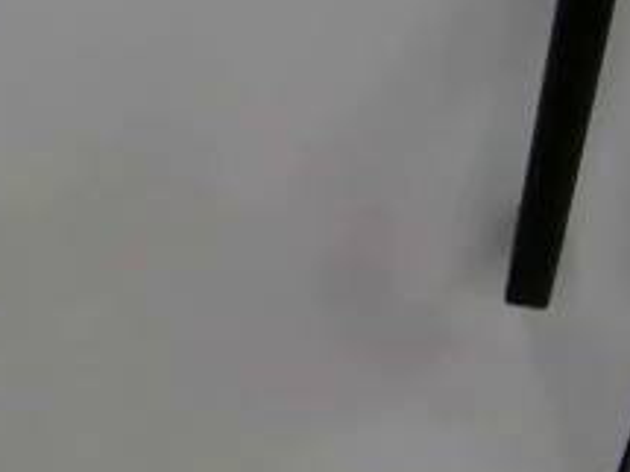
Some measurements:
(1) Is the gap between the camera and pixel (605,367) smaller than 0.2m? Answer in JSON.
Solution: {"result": false}
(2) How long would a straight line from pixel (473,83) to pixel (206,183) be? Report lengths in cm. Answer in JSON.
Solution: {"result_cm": 8.1}
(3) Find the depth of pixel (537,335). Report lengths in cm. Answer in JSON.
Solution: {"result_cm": 27.1}
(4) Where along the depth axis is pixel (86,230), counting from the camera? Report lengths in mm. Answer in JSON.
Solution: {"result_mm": 295}
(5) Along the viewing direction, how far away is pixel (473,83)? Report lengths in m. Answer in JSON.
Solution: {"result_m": 0.238}
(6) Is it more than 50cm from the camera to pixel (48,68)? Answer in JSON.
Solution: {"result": false}
